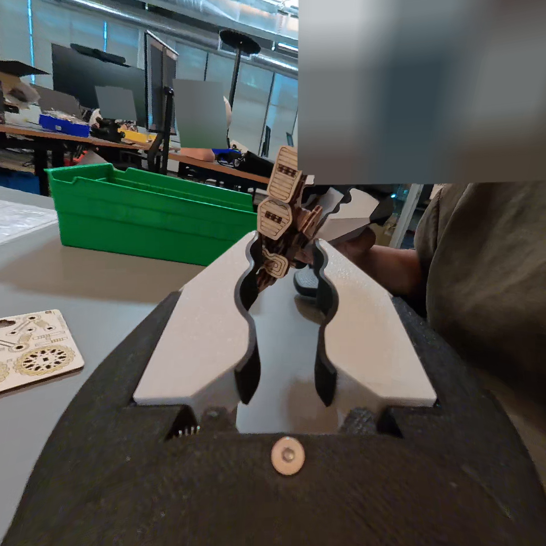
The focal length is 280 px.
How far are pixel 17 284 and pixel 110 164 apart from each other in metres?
0.324

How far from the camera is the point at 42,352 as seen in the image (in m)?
0.231

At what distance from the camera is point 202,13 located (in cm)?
427.6

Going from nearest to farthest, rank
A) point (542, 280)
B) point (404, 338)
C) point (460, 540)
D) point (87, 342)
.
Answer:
point (460, 540), point (404, 338), point (542, 280), point (87, 342)

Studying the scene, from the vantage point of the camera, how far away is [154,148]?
320.7 cm

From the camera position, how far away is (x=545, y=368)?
0.535 ft

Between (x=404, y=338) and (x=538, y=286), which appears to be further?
(x=538, y=286)

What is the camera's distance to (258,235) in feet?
0.420

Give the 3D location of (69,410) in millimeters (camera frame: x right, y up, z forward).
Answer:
(-44, -30, 66)

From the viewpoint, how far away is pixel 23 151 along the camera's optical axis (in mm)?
3918

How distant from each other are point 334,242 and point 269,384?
144 mm

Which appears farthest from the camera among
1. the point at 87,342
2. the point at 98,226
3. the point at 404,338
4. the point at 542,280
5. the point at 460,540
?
the point at 98,226

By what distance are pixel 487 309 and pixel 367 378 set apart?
203mm

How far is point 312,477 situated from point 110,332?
27.1cm

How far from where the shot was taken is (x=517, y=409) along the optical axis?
17.7 cm

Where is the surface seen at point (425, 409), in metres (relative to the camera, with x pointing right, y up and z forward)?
(0.034, -0.030, 0.060)

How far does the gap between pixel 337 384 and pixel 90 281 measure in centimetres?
35.7

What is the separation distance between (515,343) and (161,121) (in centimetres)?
135.3

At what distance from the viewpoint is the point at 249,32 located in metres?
4.417

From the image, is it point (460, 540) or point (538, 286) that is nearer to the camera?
point (460, 540)

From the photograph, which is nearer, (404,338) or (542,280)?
(404,338)

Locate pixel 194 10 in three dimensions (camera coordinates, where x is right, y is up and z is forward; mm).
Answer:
(-1175, 4027, 4273)

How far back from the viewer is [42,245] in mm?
403
